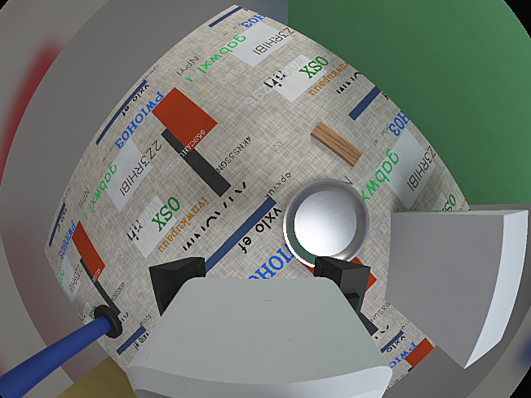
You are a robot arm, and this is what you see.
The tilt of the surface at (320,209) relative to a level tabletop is 0 degrees.
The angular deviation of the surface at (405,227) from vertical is 0 degrees.
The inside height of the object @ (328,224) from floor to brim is 1.3 cm.
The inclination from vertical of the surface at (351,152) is 90 degrees.
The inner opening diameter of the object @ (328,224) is 13.0 cm.
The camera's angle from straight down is 4 degrees.
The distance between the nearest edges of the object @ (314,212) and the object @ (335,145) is 3.5 cm.
